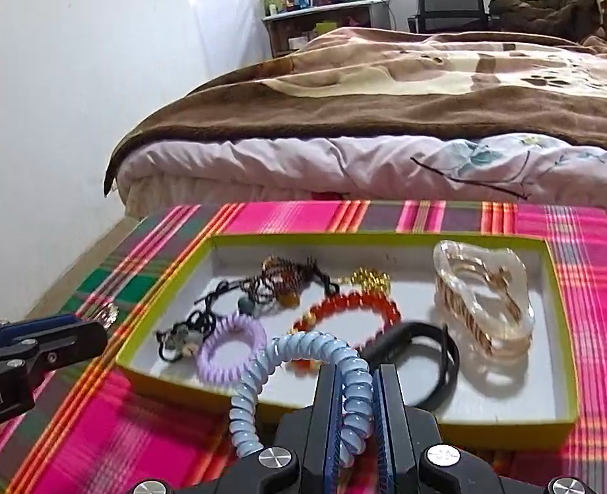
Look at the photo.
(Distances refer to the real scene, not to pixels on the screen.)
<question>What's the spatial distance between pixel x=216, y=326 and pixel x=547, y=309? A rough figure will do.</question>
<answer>roughly 0.23m</answer>
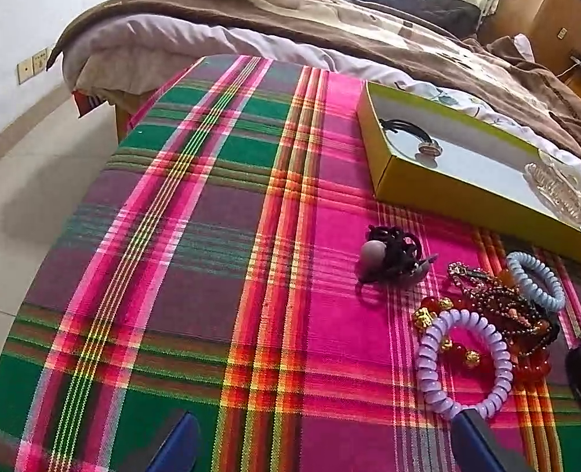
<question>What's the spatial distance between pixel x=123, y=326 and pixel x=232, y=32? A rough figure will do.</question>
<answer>roughly 0.66m</answer>
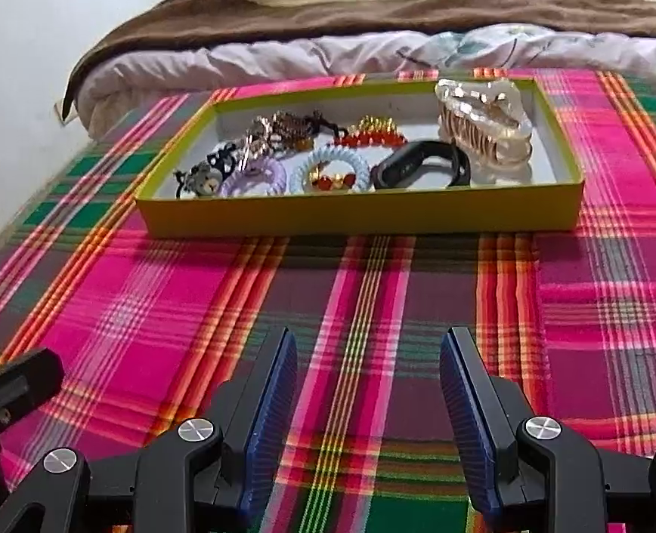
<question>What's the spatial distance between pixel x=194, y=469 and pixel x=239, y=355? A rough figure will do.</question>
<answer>roughly 0.15m</answer>
